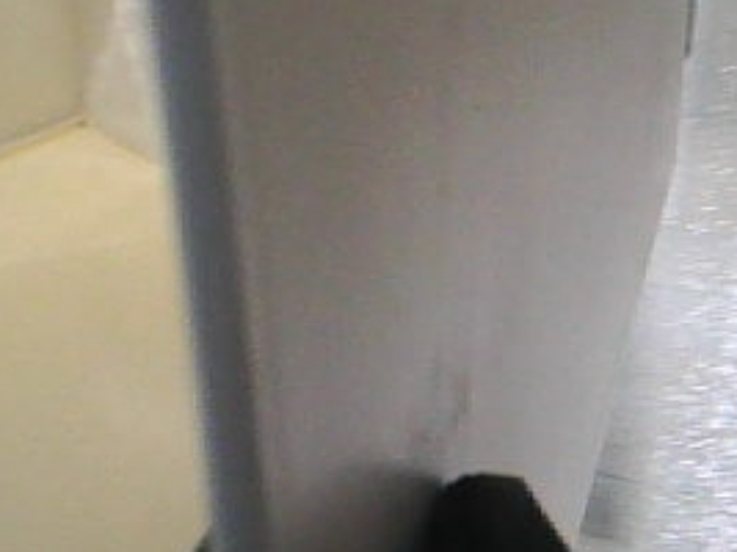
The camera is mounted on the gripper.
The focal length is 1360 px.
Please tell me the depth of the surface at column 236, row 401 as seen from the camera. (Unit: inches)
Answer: It's about 2.8 inches away.
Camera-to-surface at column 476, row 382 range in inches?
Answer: The depth is 4.9 inches.
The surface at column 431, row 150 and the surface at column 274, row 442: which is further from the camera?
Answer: The farther one is the surface at column 431, row 150.
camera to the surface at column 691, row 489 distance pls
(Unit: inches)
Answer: The depth is 27.1 inches.
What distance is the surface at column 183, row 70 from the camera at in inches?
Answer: Around 2.5 inches.
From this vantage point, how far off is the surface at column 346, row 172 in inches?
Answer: The camera is 3.2 inches from the surface at column 346, row 172.
